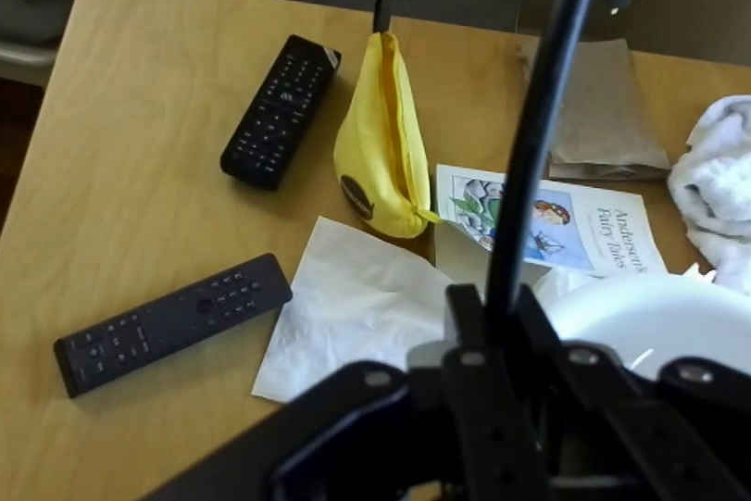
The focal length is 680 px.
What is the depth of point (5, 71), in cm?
105.2
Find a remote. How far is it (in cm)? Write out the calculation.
Position in the image: (133, 339)
Edge pixels: (60, 370), (285, 277)
Apparent span = √((285 - 60)² + (370 - 277)²) = 243 px
Real span ≈ 17.6 cm
Depth = focal length × real span / apparent span = 680 × 17.6 / 243 = 49.3 cm
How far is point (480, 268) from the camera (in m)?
0.558
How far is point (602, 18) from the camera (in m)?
1.739
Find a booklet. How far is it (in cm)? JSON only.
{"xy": [591, 237], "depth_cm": 59.4}
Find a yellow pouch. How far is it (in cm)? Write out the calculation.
Position in the image: (381, 163)
Edge pixels: (340, 129), (415, 112)
Apparent span = √((415 - 340)² + (129 - 112)²) = 77 px
Real span ≈ 6.8 cm
Depth = focal length × real span / apparent span = 680 × 6.8 / 77 = 60.1 cm
